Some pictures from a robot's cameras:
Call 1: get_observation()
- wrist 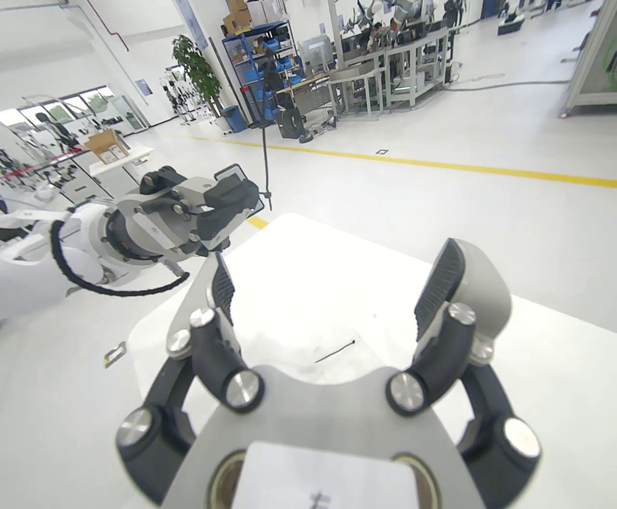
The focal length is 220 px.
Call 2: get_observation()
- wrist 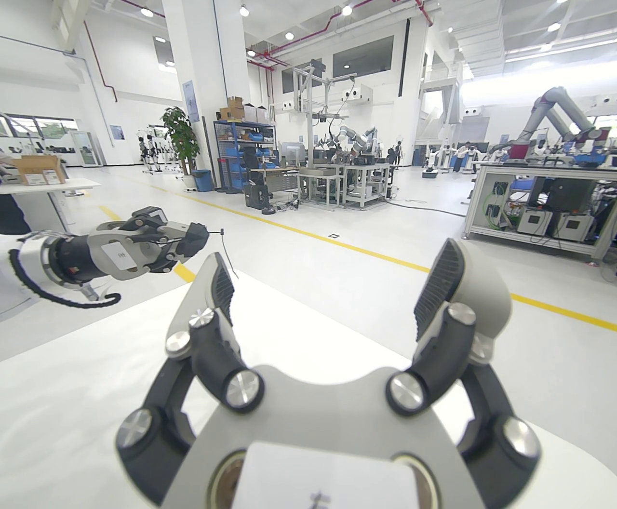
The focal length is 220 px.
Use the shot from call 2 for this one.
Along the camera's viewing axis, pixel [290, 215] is 377.5 cm out.
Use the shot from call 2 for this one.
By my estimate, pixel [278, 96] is 677.2 cm from the camera.
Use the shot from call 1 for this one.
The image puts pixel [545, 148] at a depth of 186.1 cm.
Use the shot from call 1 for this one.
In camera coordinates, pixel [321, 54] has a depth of 364.1 cm.
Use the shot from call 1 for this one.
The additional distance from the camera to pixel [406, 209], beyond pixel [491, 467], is 169.3 cm.
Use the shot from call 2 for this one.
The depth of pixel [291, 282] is 194.2 cm.
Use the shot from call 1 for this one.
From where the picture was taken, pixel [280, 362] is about 42.4 cm away.
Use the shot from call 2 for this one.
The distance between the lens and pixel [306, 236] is 291.9 cm.
